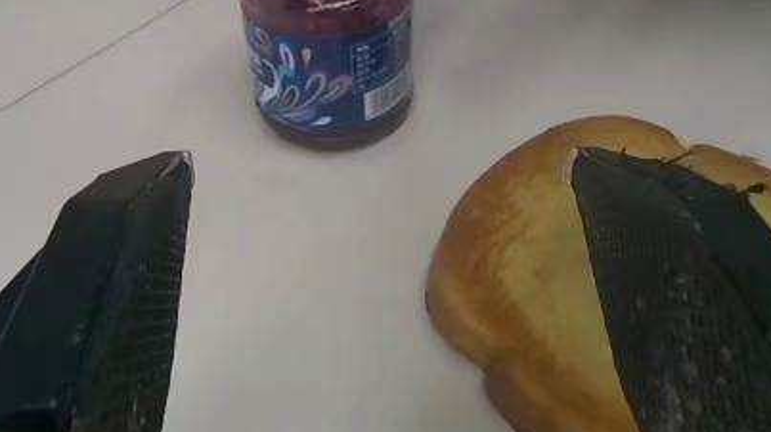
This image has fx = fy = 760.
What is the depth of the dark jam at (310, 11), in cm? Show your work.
Real span: about 5.0 cm
Edges: (243, 11), (410, 11)
Span in the image = 410 - 243 = 167 px
Depth = focal length * real span / span in the image = 760 * 5.0 / 167 = 22.8 cm
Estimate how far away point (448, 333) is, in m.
0.193
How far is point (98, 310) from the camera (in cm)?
6.7
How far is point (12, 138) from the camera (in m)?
0.277
